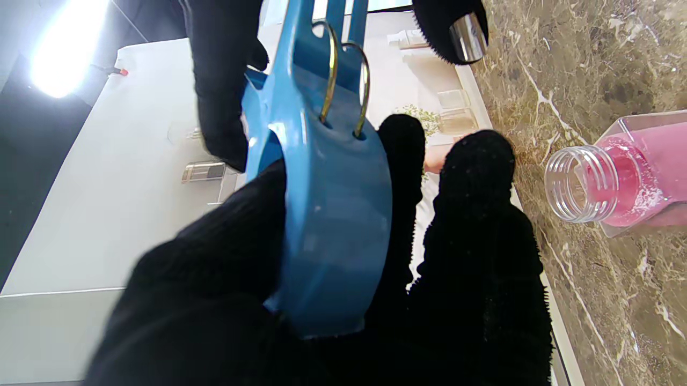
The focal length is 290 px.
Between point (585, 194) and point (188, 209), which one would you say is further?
point (188, 209)

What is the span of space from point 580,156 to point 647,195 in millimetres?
38

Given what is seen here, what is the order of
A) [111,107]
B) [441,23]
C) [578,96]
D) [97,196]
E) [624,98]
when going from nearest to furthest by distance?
[441,23] → [624,98] → [578,96] → [97,196] → [111,107]

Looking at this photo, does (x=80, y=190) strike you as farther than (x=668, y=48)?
Yes

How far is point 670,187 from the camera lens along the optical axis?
0.15 metres

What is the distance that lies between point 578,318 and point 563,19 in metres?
0.39

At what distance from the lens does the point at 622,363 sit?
0.32 m

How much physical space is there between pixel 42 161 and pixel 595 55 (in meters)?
2.99

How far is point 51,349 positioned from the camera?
0.68 m

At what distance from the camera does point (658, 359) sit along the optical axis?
272 mm

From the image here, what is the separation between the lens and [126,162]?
0.82m

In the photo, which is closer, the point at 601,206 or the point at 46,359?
the point at 601,206

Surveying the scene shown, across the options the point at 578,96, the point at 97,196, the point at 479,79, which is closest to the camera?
the point at 578,96

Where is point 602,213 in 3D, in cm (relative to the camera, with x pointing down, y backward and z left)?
(0.9, -16.8, -14.7)

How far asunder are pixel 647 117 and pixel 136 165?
989 millimetres

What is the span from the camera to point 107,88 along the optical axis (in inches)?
39.46

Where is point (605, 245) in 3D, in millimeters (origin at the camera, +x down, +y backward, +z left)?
(54, -331, -293)

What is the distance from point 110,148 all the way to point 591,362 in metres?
1.18

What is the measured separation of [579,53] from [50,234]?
114.7 cm

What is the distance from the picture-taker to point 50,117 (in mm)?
2047

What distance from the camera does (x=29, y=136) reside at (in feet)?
6.37

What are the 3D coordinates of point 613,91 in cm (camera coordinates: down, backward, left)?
(-10.7, -29.1, -26.8)

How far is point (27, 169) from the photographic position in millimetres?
1955
